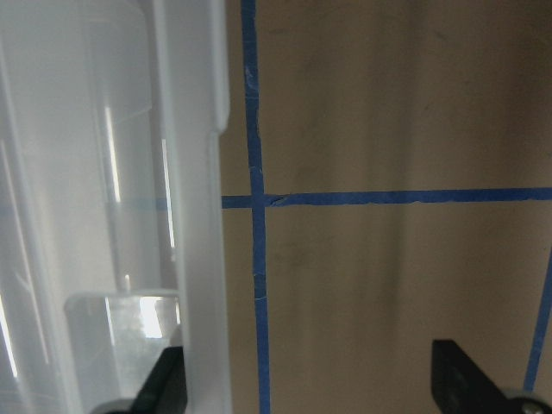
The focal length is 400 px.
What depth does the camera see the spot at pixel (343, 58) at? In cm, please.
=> 28 centimetres
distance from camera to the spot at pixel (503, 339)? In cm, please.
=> 34 centimetres
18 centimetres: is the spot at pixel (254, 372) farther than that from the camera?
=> yes
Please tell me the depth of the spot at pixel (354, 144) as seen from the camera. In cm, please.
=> 30 centimetres
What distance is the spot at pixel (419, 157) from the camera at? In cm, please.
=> 30 centimetres
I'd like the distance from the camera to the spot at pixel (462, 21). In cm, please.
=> 27 centimetres
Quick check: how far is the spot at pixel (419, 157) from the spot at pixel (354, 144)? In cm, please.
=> 5 centimetres
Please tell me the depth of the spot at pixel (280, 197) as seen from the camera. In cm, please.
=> 31 centimetres
